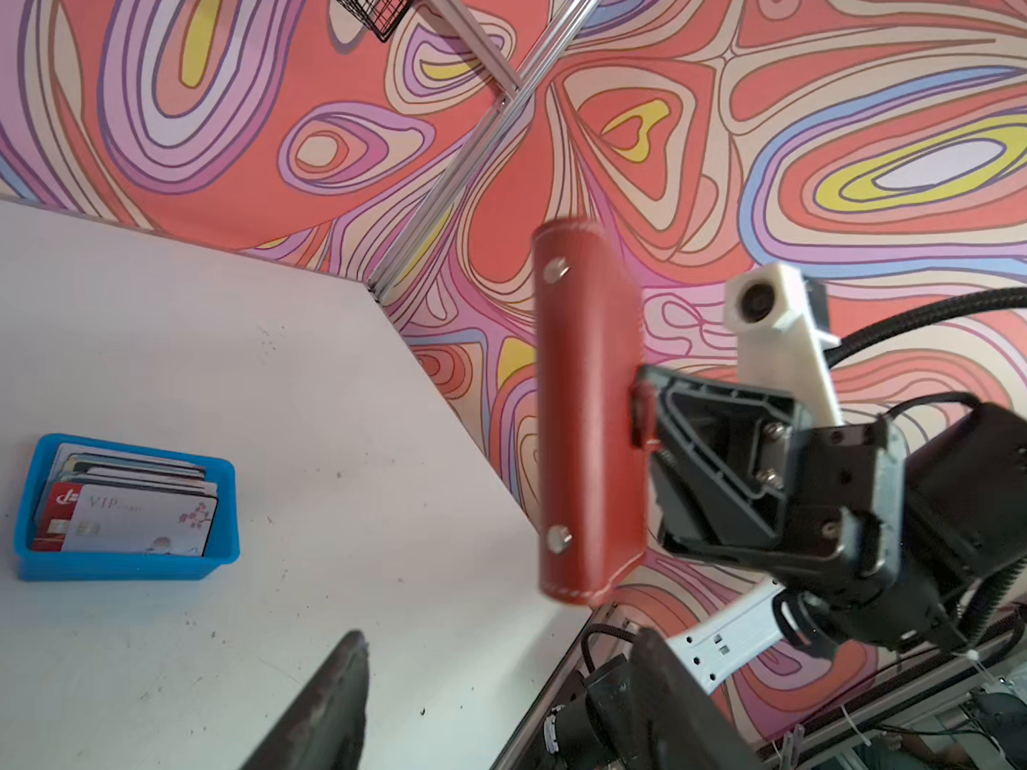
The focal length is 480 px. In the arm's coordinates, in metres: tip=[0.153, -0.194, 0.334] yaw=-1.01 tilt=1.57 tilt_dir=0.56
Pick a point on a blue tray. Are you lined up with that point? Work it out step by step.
Blue tray: at (122, 565)
Where the gripper would land, going straight down: below the picture
Gap right in the picture ≈ -0.082 m
Gap up in the picture ≈ 0.186 m
Picture right, in the arm's axes = (cos(yaw), sin(yaw)) = (cos(-1.01), sin(-1.01)) = (0.532, -0.847)
Picture up, in the arm's axes = (-sin(yaw), cos(yaw)) = (0.847, 0.532)
Move = gap right × picture right + gap up × picture up = -0.082 × (0.532, -0.847) + 0.186 × (0.847, 0.532) = (0.114, 0.168) m
Goal = tip + move = (0.153, -0.194) + (0.114, 0.168) = (0.267, -0.026) m
Distance to move = √(0.114² + 0.168²) = 0.203 m
Lined up (within 0.02 m)? 0.203 ≥ 0.02, so no
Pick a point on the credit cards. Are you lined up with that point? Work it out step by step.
Credit cards: at (129, 517)
Where the gripper would land, going straight down: below the picture
Gap right in the picture ≈ -0.099 m
Gap up in the picture ≈ 0.210 m
Picture right, in the arm's axes = (cos(yaw), sin(yaw)) = (cos(-1.01), sin(-1.01)) = (0.532, -0.847)
Picture up, in the arm's axes = (-sin(yaw), cos(yaw)) = (0.847, 0.532)
Move = gap right × picture right + gap up × picture up = -0.099 × (0.532, -0.847) + 0.210 × (0.847, 0.532) = (0.125, 0.196) m
Goal = tip + move = (0.153, -0.194) + (0.125, 0.196) = (0.278, 0.002) m
Distance to move = √(0.125² + 0.196²) = 0.232 m
Lined up (within 0.02 m)? 0.232 ≥ 0.02, so no
